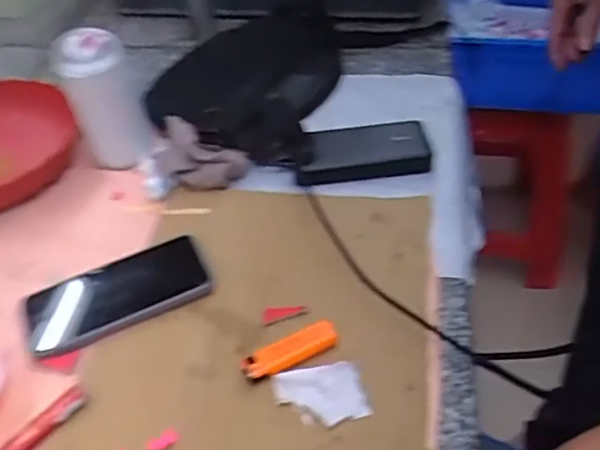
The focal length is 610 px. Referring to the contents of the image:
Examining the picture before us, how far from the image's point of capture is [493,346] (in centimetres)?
156.2

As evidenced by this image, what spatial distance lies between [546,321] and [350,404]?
48.97 inches

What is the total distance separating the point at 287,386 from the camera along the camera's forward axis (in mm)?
480

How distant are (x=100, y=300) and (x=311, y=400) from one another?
21.9 centimetres

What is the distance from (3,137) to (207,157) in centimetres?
27.8

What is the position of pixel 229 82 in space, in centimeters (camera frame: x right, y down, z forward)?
(-10.4, -21.1, 91.2)

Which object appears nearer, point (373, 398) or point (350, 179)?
point (373, 398)

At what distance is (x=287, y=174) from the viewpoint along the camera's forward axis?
69.5 cm

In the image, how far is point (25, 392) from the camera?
0.501 meters

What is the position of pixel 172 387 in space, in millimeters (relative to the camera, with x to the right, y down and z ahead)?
(-101, 130, 492)

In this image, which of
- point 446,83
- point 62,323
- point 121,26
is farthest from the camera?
point 121,26

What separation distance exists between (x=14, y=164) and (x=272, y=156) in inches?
12.55

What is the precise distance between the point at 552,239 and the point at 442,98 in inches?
31.88

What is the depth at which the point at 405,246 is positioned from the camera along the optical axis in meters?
0.589

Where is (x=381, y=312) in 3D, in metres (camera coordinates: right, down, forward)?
(0.071, 0.076, 0.528)

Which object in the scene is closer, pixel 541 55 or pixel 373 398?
pixel 373 398

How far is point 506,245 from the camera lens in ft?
4.682

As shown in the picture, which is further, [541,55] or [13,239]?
[541,55]

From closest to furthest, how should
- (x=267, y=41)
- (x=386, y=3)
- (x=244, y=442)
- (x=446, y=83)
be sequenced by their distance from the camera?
(x=244, y=442)
(x=446, y=83)
(x=267, y=41)
(x=386, y=3)

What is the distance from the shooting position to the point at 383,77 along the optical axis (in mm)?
834

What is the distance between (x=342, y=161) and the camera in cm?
66.6

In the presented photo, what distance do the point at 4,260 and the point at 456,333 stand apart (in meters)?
0.436

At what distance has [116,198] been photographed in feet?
2.199
